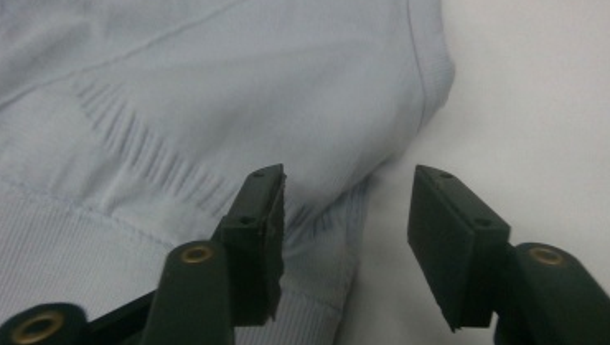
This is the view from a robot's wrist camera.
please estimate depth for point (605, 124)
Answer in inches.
Around 6.0 inches.
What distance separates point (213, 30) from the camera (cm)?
Depth: 16.8 centimeters.
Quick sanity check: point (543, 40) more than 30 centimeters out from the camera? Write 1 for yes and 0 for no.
0
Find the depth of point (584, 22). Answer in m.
Roughly 0.182 meters.
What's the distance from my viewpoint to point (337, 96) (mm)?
Around 127 millimeters.
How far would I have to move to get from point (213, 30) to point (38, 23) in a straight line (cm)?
Approximately 9.3 centimeters.
